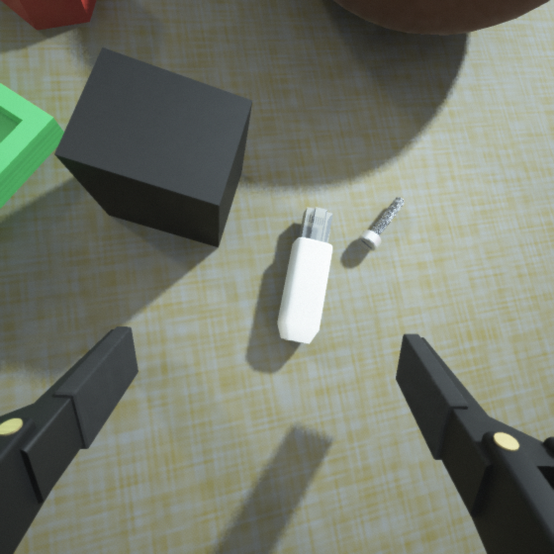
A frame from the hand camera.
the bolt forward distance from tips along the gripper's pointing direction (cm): 4.1
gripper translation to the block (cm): 3.1 left; 7.0 up; 0.0 back
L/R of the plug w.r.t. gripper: right
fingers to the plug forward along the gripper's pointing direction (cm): 2.1
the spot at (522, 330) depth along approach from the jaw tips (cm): 4.1
